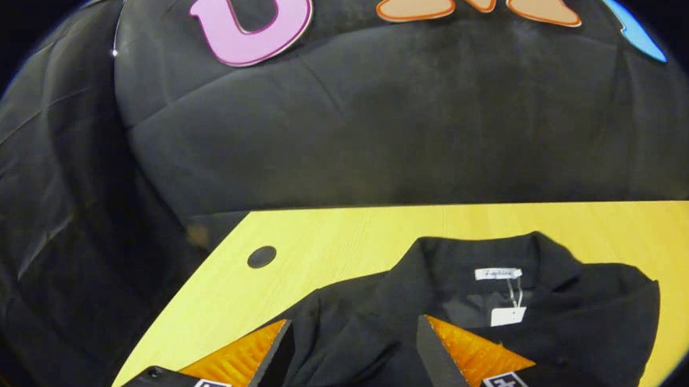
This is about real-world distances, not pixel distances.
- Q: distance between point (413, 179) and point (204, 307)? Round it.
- 41 cm.
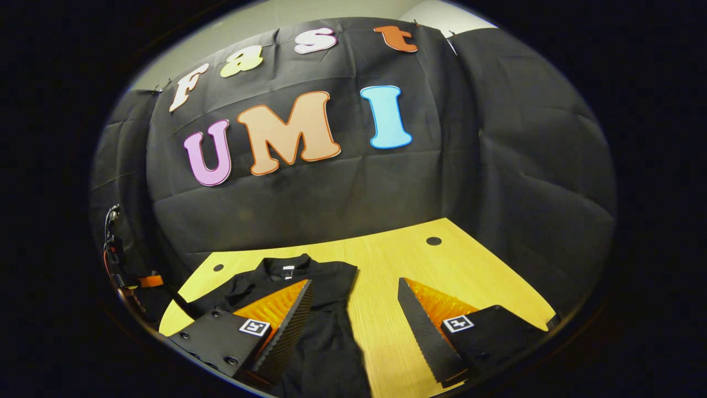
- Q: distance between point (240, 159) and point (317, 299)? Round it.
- 63 cm.
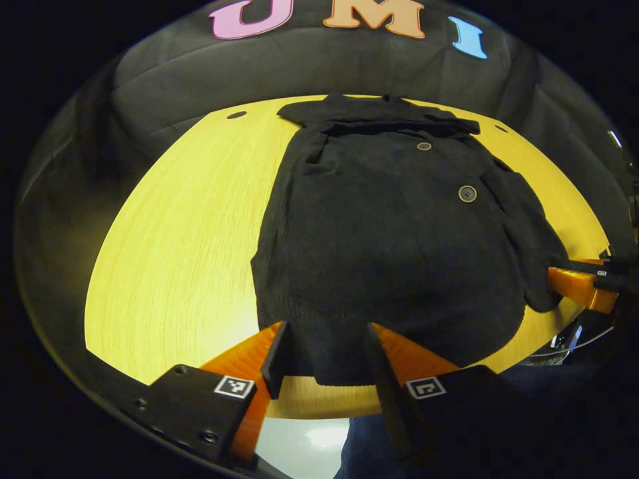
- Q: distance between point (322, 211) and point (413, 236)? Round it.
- 8 cm.
